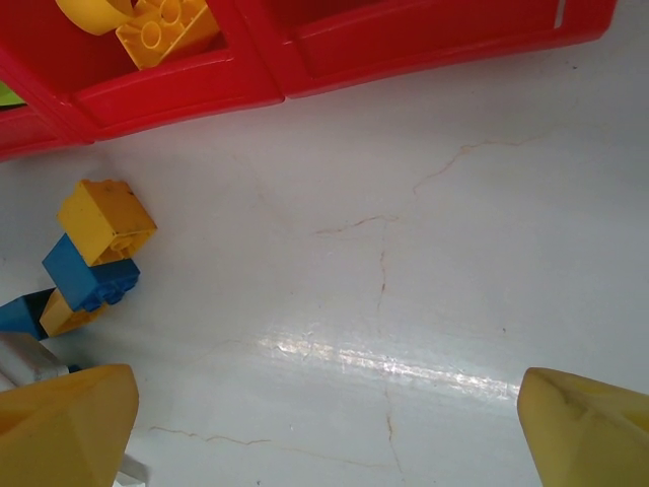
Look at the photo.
In this picture, how far from the camera is the surface at (482, 254)? Give it in centimeters. Tell me briefly. Somewhere near 18.2 cm.
Between the surface at (506, 445) and the surface at (588, 190), which is nearer the lens? Tell me briefly. Looks like the surface at (588, 190).
The surface at (472, 210) and the surface at (395, 459): how much farther off is the second one? Give it in centimeters. Tell me briefly. Close to 3.1 cm.
How far away does the surface at (398, 416) sit from the point where this was shot? Give it in centimeters. Answer in a sentence. It's 20.8 cm away.
what's the real distance the surface at (506, 445) to the surface at (472, 210)
Give it in centimeters. Tell me briefly. Close to 11.5 cm.
please estimate depth for the surface at (374, 305)
Give it in centimeters. Answer in a sentence. Its depth is about 20.4 cm.
Tell me how far it is between the surface at (374, 305) and the surface at (398, 416). Give it in centimeters. Tell me briefly. roughly 6.0 cm
